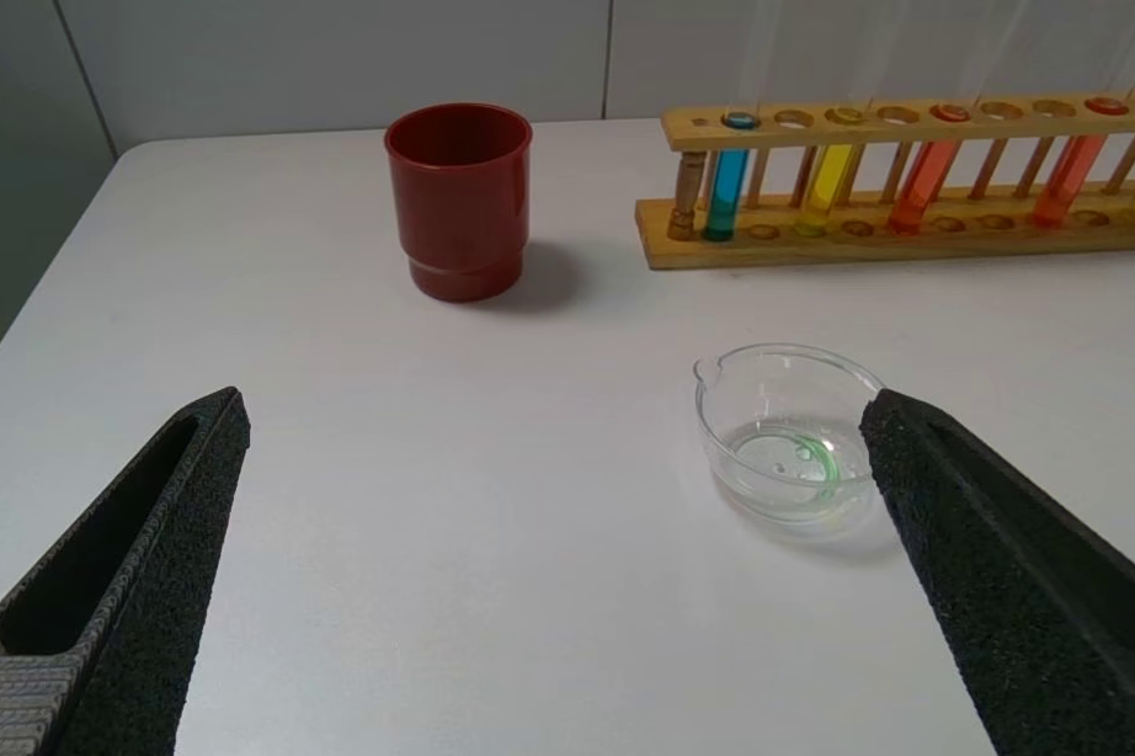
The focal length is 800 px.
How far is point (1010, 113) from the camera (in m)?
0.447
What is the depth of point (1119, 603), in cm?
8.3
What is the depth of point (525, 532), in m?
0.355
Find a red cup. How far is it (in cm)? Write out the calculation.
Pixel: (457, 145)
Endpoints: (457, 104), (457, 301)
Size in pixels = 301 - 104 = 197 px
Real size ~ 11.6 cm
Distance from the camera = focal length * real size / size in pixels = 800 * 11.6 / 197 = 47.1 cm
